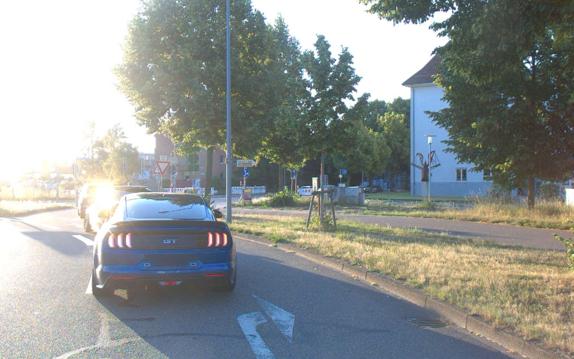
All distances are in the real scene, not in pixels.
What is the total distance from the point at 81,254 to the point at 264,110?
12.4 meters

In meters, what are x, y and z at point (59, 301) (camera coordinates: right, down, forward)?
(-3.09, 1.58, 7.10)

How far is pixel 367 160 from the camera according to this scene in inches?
2799

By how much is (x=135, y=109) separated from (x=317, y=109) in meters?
11.3

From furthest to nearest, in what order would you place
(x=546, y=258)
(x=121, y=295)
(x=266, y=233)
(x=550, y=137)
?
(x=550, y=137) > (x=266, y=233) > (x=546, y=258) > (x=121, y=295)

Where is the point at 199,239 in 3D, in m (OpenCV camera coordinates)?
(-1.09, 0.71, 6.55)

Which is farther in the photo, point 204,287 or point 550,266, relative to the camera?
point 550,266

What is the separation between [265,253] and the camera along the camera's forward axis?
12.5 meters

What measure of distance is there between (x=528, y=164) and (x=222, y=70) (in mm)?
12185

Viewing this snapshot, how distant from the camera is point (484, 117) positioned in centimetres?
2143

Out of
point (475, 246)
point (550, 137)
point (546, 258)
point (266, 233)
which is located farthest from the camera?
point (550, 137)

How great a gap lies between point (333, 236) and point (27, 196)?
42545 mm

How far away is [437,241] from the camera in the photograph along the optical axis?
13889 mm

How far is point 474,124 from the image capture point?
19.9 meters

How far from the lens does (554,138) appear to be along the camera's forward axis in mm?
18335

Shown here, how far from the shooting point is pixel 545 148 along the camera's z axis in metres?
18.7

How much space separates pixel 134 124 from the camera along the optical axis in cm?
2566

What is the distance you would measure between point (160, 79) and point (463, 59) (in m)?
14.4

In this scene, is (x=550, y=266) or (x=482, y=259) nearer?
(x=550, y=266)

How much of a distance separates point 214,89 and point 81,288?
14782 mm

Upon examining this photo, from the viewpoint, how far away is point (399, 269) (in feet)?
29.7

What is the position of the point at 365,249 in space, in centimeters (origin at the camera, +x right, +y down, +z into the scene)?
(189, 160, 1251)

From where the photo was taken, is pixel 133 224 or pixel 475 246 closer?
pixel 133 224
